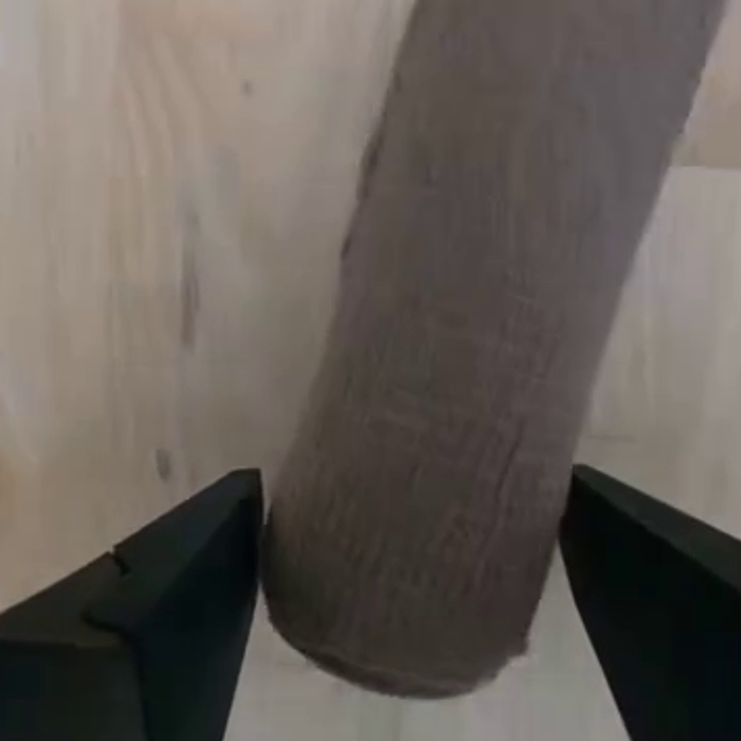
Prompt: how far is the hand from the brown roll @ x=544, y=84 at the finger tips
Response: The brown roll @ x=544, y=84 sits 63 millimeters from the gripper's fingertips.

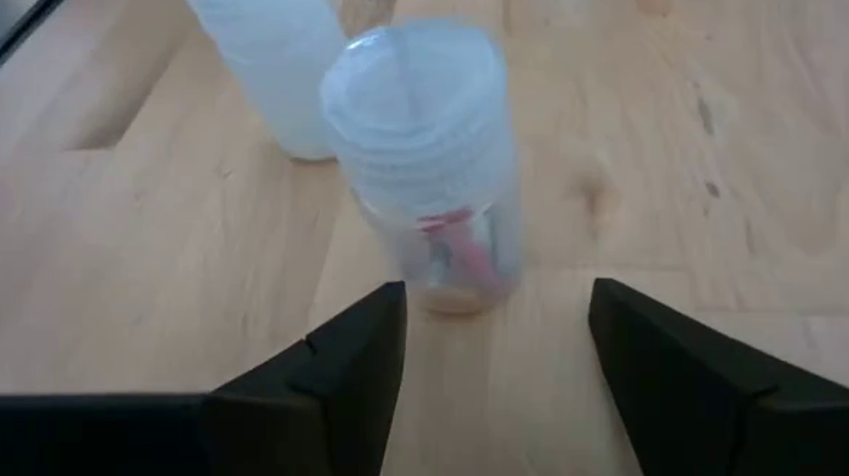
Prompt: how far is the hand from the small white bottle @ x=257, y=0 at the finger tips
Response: The small white bottle @ x=257, y=0 sits 90 millimeters from the gripper's fingertips.

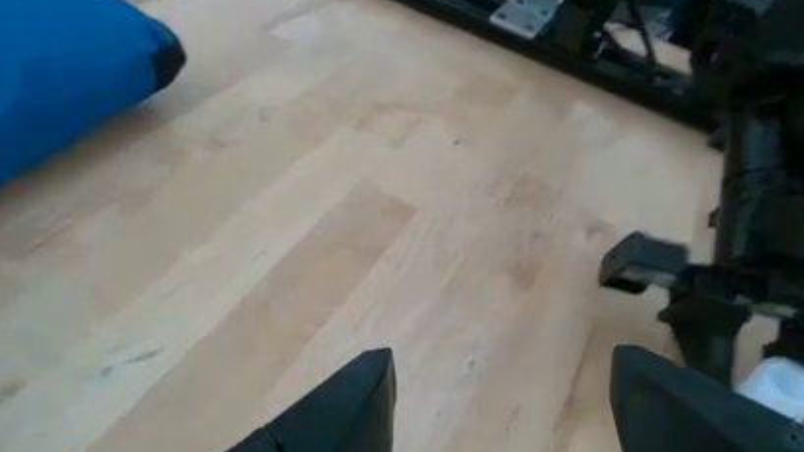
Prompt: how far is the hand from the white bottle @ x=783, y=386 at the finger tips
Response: The white bottle @ x=783, y=386 sits 296 millimeters from the gripper's fingertips.

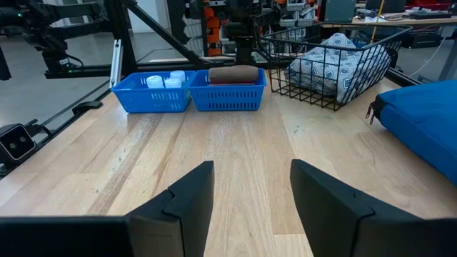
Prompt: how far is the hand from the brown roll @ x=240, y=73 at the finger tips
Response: The brown roll @ x=240, y=73 sits 403 millimeters from the gripper's fingertips.

